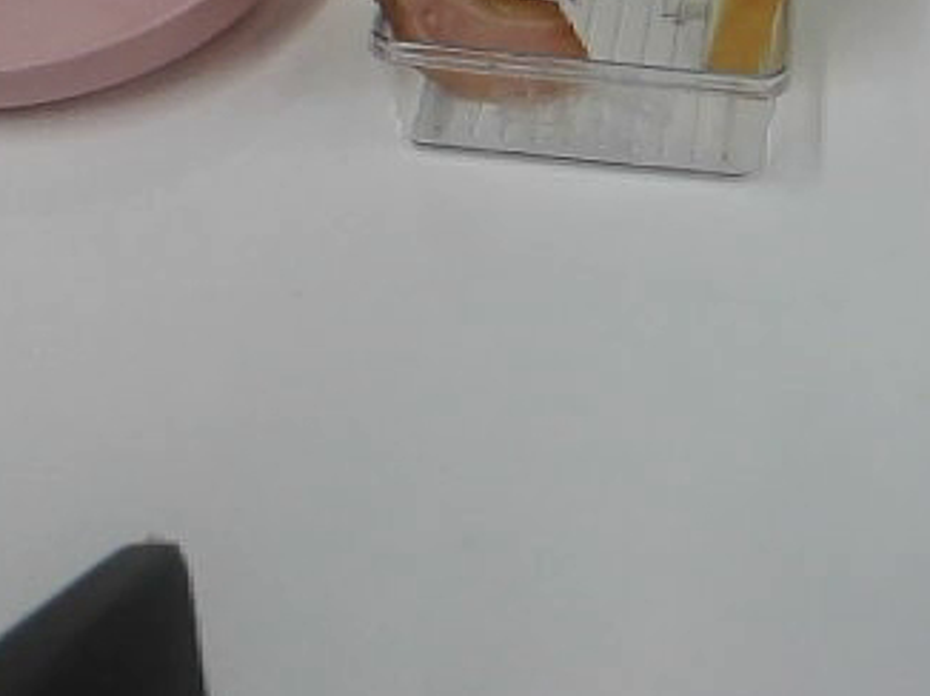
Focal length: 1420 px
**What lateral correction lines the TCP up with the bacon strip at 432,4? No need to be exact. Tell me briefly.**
Something like 6 centimetres to the left.

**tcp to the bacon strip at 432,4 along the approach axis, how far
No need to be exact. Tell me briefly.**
Around 37 centimetres forward.

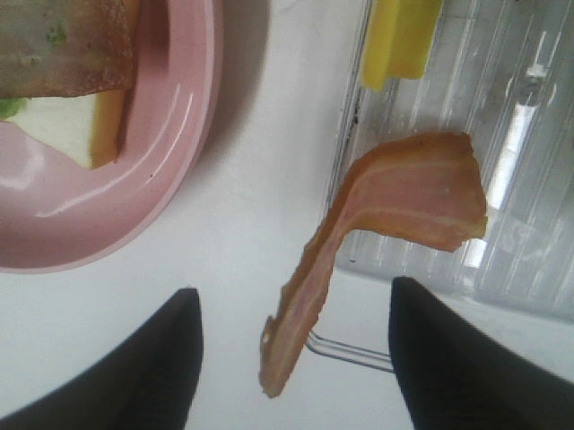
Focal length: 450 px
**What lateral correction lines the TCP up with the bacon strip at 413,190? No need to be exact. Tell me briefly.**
Something like 5 centimetres to the right.

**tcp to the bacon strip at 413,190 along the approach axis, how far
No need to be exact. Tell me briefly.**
Around 6 centimetres forward.

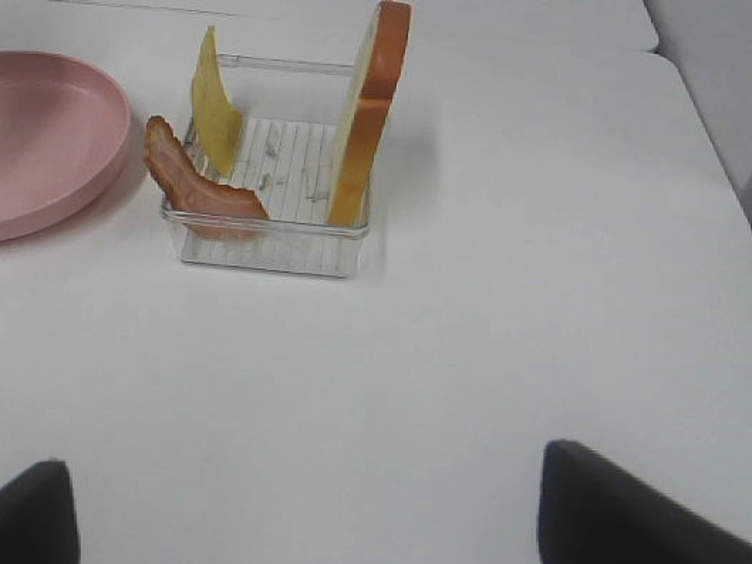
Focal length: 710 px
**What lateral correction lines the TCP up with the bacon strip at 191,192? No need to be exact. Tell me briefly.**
Something like 6 centimetres to the left.

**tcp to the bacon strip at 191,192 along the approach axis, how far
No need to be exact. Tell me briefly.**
Around 37 centimetres forward.

